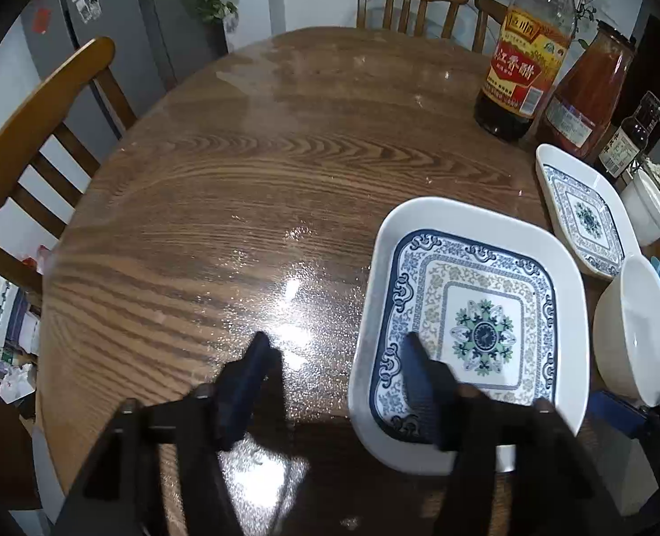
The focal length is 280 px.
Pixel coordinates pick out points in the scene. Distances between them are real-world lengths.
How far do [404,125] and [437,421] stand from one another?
230 mm

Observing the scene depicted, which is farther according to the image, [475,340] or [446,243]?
[446,243]

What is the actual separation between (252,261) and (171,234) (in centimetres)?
6.8

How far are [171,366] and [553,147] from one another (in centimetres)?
36.7

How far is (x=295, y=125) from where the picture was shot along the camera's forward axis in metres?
0.214

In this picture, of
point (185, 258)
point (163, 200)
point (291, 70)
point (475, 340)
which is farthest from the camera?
point (291, 70)

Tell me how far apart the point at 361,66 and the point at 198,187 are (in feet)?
0.850

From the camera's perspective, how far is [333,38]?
0.341 m

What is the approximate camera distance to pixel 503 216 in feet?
0.479

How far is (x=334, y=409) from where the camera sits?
0.390 ft

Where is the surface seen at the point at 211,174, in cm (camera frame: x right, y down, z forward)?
(-9.2, -7.2, 18.9)

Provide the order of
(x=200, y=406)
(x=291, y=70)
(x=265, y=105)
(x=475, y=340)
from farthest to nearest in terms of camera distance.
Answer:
(x=291, y=70) → (x=265, y=105) → (x=475, y=340) → (x=200, y=406)

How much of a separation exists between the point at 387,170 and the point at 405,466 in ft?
0.610

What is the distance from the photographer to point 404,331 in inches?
5.36

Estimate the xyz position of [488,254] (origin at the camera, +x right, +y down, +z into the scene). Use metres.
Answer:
(0.103, -0.009, 0.157)

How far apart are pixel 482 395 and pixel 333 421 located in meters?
0.073

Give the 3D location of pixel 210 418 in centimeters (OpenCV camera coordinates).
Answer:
(-3.8, 4.6, 7.0)

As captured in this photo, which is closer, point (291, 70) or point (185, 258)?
point (185, 258)

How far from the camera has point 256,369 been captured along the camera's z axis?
0.328ft

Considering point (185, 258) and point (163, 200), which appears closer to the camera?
point (185, 258)

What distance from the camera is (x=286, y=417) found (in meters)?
0.117

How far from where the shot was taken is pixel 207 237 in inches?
6.39

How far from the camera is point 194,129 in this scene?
22.0 centimetres
